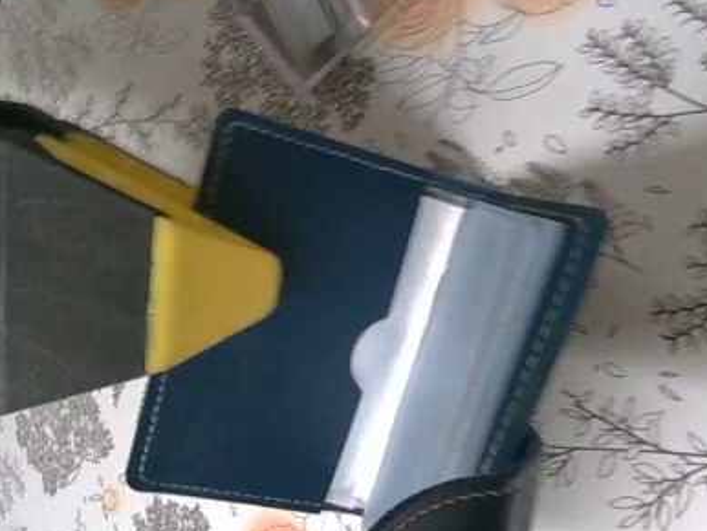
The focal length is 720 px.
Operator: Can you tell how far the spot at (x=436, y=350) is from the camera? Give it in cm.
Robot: 17.5 centimeters
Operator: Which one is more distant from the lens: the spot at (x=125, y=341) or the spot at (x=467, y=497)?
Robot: the spot at (x=125, y=341)
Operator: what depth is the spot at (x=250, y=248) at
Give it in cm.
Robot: 16.9 centimeters
